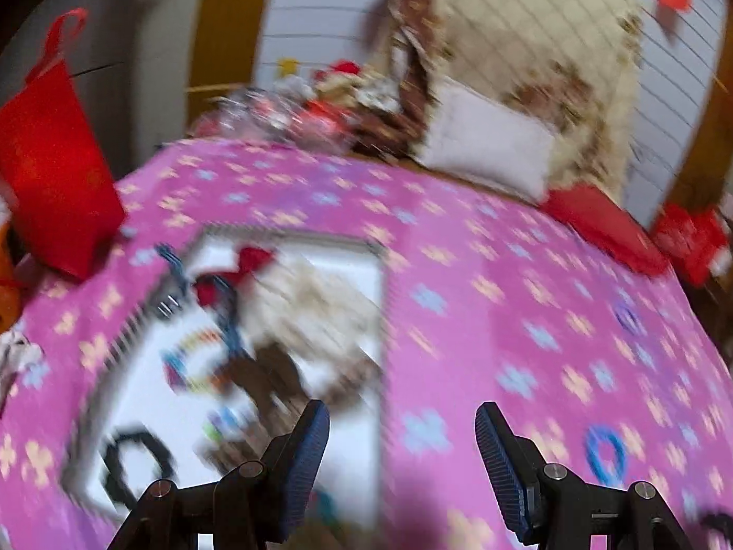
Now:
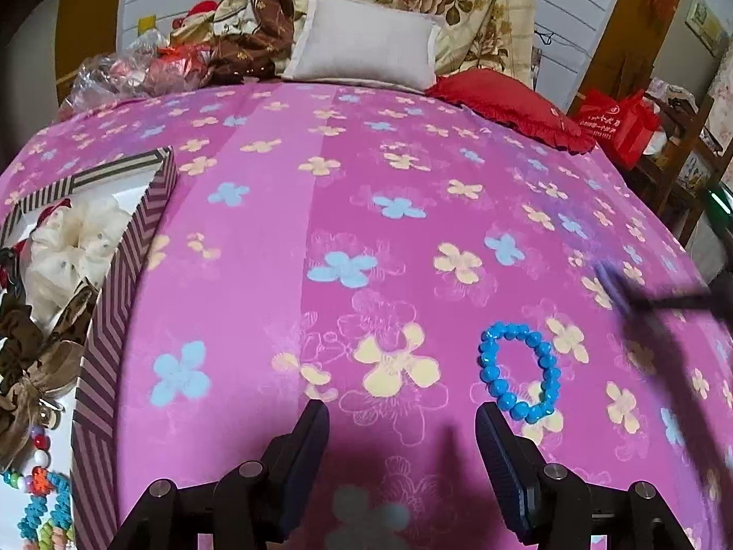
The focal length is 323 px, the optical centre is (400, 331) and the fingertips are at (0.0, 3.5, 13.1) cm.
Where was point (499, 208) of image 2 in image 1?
[601, 342]
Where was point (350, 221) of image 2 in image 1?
[514, 343]
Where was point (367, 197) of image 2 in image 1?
[523, 326]
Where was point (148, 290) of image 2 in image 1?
[391, 369]
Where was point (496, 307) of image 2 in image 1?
[597, 417]
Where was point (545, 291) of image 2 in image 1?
[624, 409]
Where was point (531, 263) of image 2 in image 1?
[618, 389]
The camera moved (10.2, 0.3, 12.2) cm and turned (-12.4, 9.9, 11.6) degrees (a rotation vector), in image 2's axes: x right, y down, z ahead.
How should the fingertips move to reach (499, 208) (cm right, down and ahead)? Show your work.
In image 1: (601, 342)
Lens distortion: too large to triangulate
Depth by eye ≈ 30.2 cm
Right of the camera ≈ 10.1 cm
Down from the camera ≈ -12.6 cm
Offset = (right, down, depth) - fingertips = (10.1, -12.6, 30.2) - (0.0, 3.5, 13.1) = (10.1, -16.1, 17.1) cm
Between the fingers? no
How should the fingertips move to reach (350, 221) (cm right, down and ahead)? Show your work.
In image 1: (514, 343)
Lens distortion: too large to triangulate
Depth by eye ≈ 23.4 cm
Right of the camera ≈ -3.8 cm
Down from the camera ≈ -8.4 cm
Offset = (right, down, depth) - fingertips = (-3.8, -8.4, 23.4) - (0.0, 3.5, 13.1) = (-3.8, -11.9, 10.3) cm
Between the fingers? no
